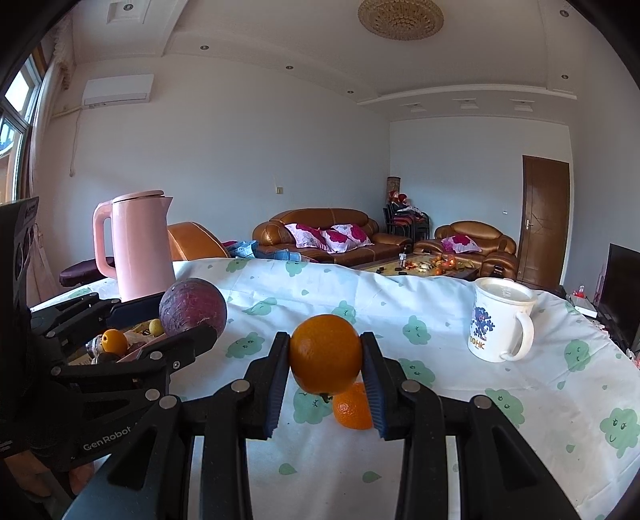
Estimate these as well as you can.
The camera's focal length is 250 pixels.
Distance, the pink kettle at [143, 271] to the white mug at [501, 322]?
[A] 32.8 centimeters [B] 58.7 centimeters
B

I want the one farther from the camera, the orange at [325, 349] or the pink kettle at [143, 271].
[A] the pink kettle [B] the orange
A

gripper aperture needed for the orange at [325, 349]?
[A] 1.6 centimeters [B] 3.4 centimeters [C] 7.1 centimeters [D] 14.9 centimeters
B

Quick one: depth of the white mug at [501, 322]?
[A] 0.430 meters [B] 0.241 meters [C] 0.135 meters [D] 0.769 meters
B

